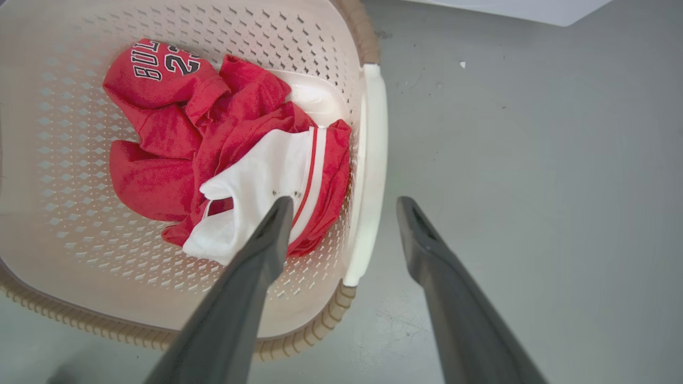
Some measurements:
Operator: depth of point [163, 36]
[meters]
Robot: 0.253 m
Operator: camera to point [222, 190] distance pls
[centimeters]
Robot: 21.9 cm
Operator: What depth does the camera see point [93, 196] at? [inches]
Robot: 10.9 in
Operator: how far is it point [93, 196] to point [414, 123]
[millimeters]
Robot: 358 mm
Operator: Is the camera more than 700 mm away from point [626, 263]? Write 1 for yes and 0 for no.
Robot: 0
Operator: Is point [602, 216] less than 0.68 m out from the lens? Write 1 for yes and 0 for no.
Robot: 1
